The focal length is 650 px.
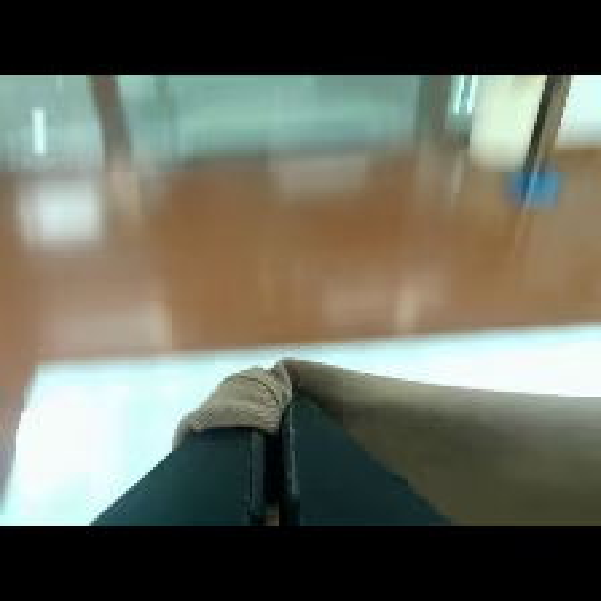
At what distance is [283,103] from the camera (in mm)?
891

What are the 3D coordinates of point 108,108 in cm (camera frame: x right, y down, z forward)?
(-23.1, -27.2, 86.6)

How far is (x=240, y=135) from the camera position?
894mm

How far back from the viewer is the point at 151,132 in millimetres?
879

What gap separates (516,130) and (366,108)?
0.686 ft

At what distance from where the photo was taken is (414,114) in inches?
35.92

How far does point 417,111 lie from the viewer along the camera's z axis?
913mm

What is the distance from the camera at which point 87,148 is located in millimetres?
873

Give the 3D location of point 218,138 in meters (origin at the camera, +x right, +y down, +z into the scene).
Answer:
(-0.085, -0.239, 0.891)

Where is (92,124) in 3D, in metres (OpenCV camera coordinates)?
(-0.253, -0.251, 0.868)

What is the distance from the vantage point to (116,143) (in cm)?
87.5

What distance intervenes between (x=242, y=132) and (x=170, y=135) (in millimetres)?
99

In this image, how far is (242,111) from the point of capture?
34.94 inches

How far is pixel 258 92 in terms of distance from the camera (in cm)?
88.4

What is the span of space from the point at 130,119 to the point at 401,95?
0.377 metres
